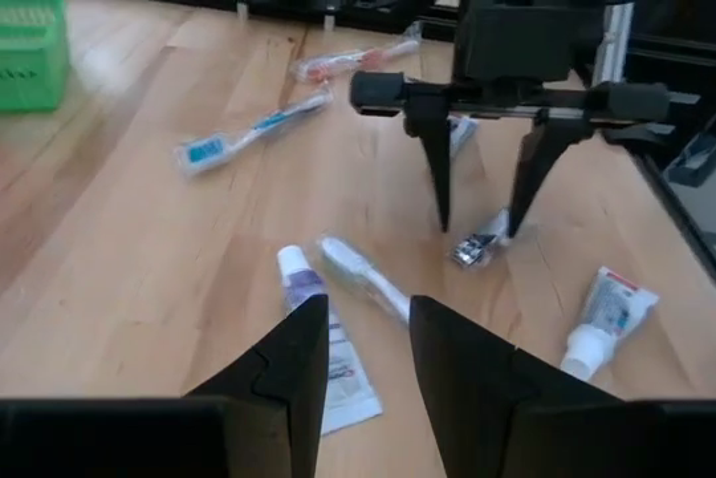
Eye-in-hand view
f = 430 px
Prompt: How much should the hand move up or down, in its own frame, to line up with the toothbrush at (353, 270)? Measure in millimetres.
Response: 46 mm down

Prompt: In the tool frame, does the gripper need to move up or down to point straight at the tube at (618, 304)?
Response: down

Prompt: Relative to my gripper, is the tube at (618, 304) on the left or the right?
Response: right

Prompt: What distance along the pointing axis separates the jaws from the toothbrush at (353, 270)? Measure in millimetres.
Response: 135 mm

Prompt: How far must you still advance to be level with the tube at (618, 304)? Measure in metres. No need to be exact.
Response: 0.14 m

